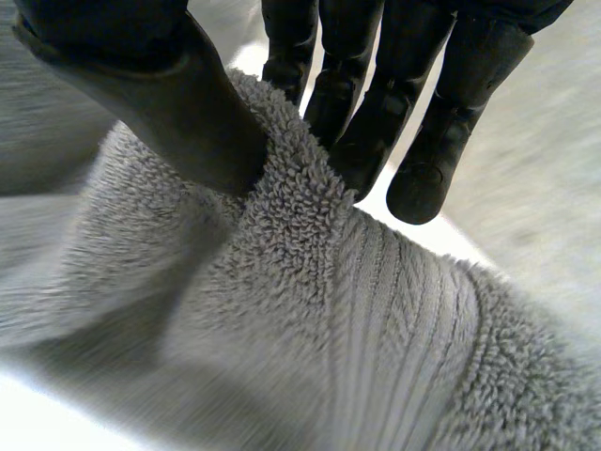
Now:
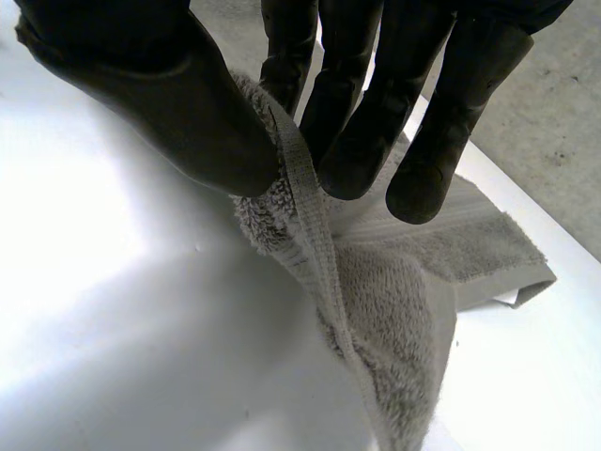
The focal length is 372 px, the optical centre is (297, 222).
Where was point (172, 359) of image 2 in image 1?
out of view
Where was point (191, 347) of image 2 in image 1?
out of view
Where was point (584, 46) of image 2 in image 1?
[541, 129]
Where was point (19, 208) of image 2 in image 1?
out of view
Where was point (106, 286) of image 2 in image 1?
out of view
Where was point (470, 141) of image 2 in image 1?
[441, 215]
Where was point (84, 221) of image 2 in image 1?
out of view
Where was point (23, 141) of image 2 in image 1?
out of view
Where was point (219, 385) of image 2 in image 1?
out of view
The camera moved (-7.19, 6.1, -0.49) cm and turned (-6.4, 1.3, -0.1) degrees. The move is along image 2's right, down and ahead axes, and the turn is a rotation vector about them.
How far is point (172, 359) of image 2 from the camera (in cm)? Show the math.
In image 1: out of view, so can't triangulate
Estimated depth ≈ 16.2 cm
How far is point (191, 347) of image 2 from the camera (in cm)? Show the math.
In image 1: out of view, so can't triangulate
Estimated depth ≈ 16.9 cm
